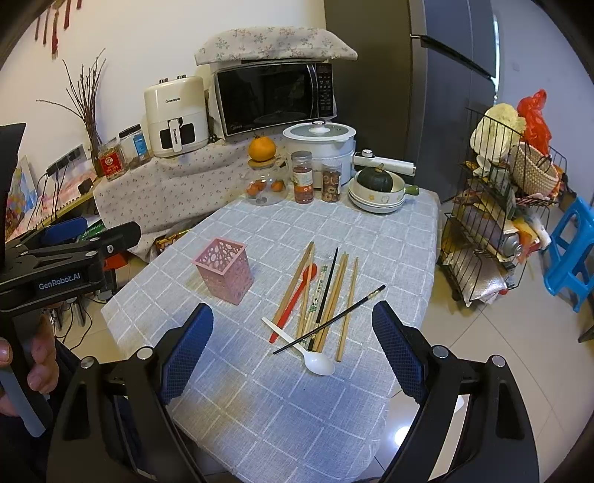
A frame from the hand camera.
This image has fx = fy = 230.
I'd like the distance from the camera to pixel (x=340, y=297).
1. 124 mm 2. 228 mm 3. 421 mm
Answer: 3.
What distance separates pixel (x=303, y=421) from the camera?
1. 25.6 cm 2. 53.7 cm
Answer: 1.
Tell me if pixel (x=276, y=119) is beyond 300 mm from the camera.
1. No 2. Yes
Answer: 2.
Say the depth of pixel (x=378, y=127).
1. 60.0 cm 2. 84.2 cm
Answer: 2.
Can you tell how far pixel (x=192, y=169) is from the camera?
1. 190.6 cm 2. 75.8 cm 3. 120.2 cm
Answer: 2.
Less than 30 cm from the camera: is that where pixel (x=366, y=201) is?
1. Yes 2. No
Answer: 2.
